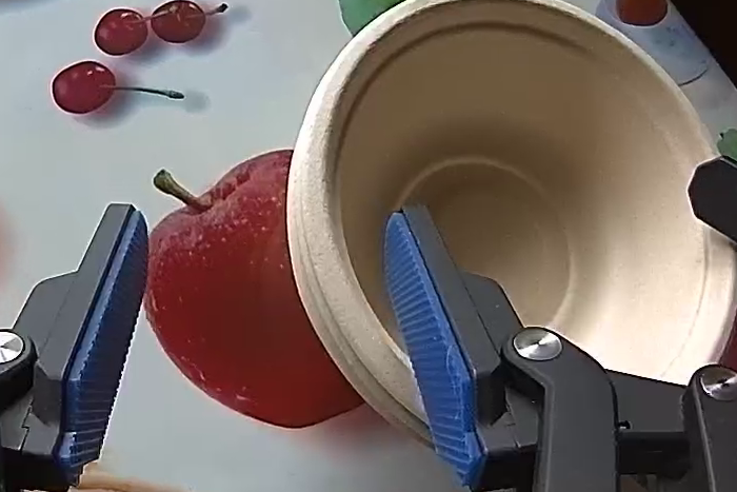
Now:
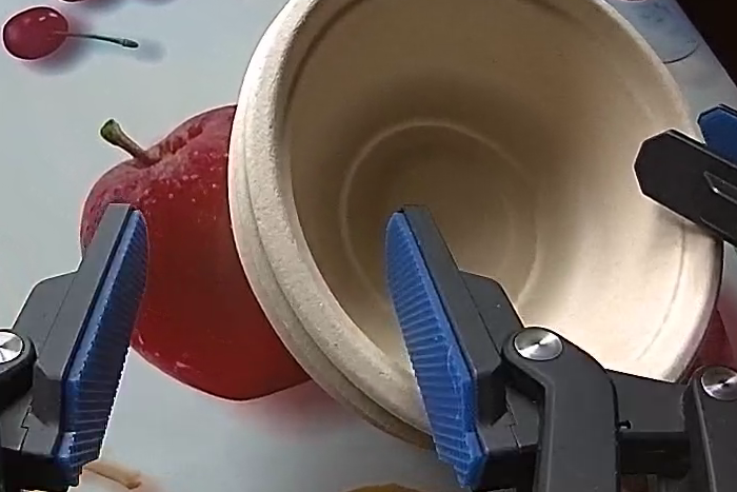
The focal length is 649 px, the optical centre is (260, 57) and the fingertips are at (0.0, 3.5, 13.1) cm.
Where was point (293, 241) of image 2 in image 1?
[346, 280]
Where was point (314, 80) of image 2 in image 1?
[360, 130]
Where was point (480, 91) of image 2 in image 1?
[512, 132]
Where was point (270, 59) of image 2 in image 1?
[320, 116]
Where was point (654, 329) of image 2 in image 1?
[679, 343]
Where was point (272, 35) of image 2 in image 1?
[321, 93]
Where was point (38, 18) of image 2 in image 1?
[85, 72]
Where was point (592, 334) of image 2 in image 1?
[622, 350]
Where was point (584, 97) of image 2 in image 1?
[609, 128]
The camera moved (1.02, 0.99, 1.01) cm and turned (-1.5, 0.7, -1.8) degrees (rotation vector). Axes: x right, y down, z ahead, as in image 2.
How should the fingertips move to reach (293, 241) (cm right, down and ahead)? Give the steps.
Same point in image 1: (346, 280)
Lens distortion: too large to triangulate
Estimated depth ≈ 11.9 cm
Right of the camera = (x - centre x) · depth / focal length = (293 - 260) · 11.9 / 649 = 0.6 cm
Down from the camera = (y - centre y) · depth / focal length = (241 - 57) · 11.9 / 649 = 3.4 cm
From the fingertips = (right, down, depth) - fingertips = (0.6, 3.4, 11.9) - (0.0, 3.5, 13.1) = (0.6, -0.1, -1.2) cm
Would the fingertips close on that exact spot? yes
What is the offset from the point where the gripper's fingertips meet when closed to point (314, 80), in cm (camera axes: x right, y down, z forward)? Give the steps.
Same point in image 1: (360, 130)
Lens distortion: small
With the camera's turn undone = (360, 130) rotated by (1.5, -0.7, 1.8) degrees = (350, 116)
Shift in x = 350 - 314 = 36 px
Pixels from centre = 350 - 260 = 90 px
Depth = (focal length · move right - pixels from centre · move ahead) / shift = (649 · 1.02 - 90 · 1.01) / 36 = (661.98 - 90.9) / 36 = 571.08 / 36 = 15.9 cm
Right of the camera = (x - centre x) · depth / focal length = (314 - 260) · 15.9 / 649 = 1.3 cm
Down from the camera = (y - centre y) · depth / focal length = (80 - 57) · 15.9 / 649 = 0.6 cm
From the fingertips = (right, down, depth) - fingertips = (1.3, 0.6, 15.9) - (0.0, 3.5, 13.1) = (1.3, -2.9, 2.8) cm
Would the fingertips close on that exact spot? no
